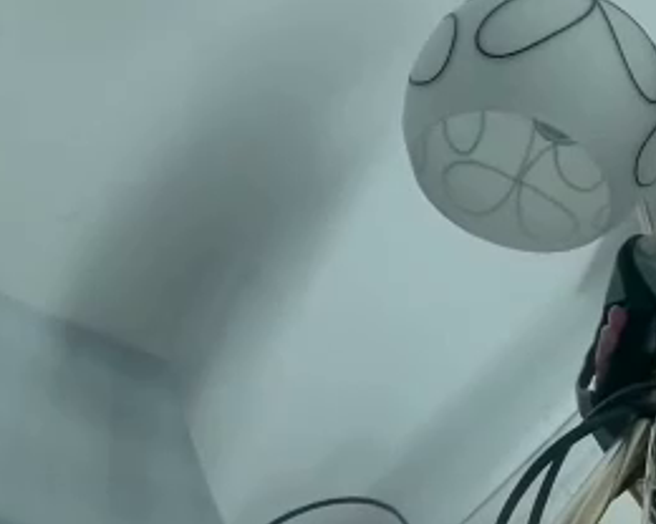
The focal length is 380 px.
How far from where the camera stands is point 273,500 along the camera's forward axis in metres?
0.924

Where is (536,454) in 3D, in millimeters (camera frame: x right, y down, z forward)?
(517, 517, 820)

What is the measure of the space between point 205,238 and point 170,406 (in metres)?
0.220

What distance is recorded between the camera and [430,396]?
106.6 cm

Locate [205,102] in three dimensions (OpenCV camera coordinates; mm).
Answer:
(-141, -174, 452)

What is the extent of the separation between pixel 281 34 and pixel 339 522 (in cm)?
136.4

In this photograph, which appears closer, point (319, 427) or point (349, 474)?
point (319, 427)

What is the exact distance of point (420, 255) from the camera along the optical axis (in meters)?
0.731

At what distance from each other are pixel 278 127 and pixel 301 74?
68mm

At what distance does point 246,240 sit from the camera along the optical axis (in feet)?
1.851

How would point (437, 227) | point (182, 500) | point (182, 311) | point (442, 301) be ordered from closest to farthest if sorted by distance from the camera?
point (182, 500), point (182, 311), point (437, 227), point (442, 301)

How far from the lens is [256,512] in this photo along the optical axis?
36.16 inches

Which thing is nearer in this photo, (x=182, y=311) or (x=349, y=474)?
(x=182, y=311)

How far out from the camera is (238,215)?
543 millimetres

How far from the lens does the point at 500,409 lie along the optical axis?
111.1 centimetres

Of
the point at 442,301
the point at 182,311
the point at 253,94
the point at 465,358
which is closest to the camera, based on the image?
the point at 253,94

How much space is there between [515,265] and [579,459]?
57.8cm

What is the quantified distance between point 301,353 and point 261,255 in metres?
0.225

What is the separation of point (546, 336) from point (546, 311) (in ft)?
0.315

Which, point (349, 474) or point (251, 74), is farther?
point (349, 474)

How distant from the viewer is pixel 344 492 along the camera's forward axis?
1115 mm

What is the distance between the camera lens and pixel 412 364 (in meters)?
0.919

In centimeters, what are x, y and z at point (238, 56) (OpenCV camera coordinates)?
(-10.9, -22.1, 43.9)
